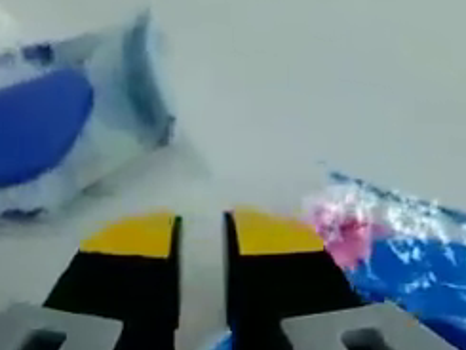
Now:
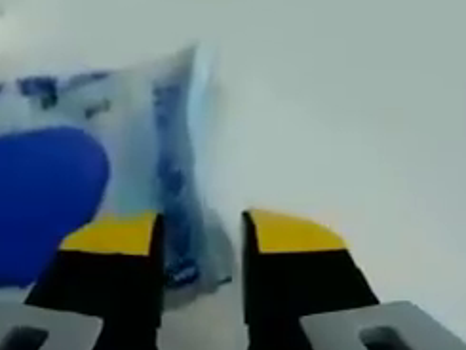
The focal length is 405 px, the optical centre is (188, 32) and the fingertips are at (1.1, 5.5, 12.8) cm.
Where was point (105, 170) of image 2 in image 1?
[90, 94]
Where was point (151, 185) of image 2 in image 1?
[125, 106]
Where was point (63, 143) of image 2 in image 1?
[58, 83]
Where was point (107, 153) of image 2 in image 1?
[92, 85]
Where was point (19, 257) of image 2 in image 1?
[29, 161]
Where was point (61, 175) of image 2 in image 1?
[57, 106]
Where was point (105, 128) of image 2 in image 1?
[90, 70]
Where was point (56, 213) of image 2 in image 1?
[56, 126]
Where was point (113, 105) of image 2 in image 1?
[94, 55]
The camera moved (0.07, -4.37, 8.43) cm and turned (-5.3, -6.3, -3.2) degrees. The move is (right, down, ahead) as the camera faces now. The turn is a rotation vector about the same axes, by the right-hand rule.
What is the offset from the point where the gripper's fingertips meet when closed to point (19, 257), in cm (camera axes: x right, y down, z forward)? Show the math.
Same point in image 1: (29, 161)
Lens distortion: too large to triangulate
Estimated depth ~ 13.3 cm
Right of the camera ~ -6.7 cm
Down from the camera ~ 9.0 cm
From the fingertips = (right, down, depth) - fingertips = (-6.7, 9.0, 13.3) - (1.1, 5.5, 12.8) = (-7.8, 3.5, 0.5) cm
Between the fingers? no
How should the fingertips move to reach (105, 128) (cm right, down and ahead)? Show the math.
Same point in image 1: (90, 70)
Lens distortion: small
Corrected for the turn = (90, 70) rotated by (5.3, 6.3, 3.2) degrees = (136, 28)
Disparity in y = 28 - 128 = -100 px
Pixels from centre = 28 - 32 = -4 px
Depth = (focal length * move down - pixels from centre * move ahead) / disparity = (405 * (-4.37) - (-4) * 8.43) / (-100) = (-1769.85 - (-33.72)) / (-100) = -1736.13 / (-100) = 17.4 cm
Right of the camera ~ -3.7 cm
Down from the camera ~ 4.3 cm
From the fingertips = (right, down, depth) - fingertips = (-3.7, 4.3, 17.4) - (1.1, 5.5, 12.8) = (-4.8, -1.2, 4.6) cm
Between the fingers? no
